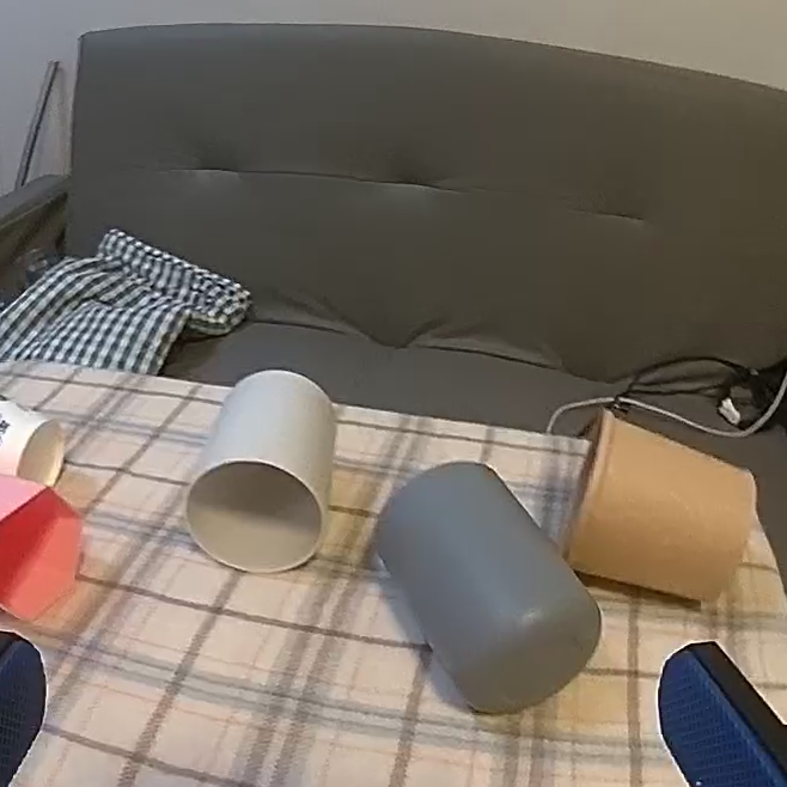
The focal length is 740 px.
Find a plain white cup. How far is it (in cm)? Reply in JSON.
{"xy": [260, 490], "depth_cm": 39.9}
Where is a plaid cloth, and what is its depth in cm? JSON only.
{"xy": [114, 307], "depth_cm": 101.6}
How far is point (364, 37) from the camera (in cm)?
94.2
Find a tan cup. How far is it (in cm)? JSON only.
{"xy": [665, 518], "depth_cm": 33.1}
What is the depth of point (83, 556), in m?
0.38
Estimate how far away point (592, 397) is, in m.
0.96
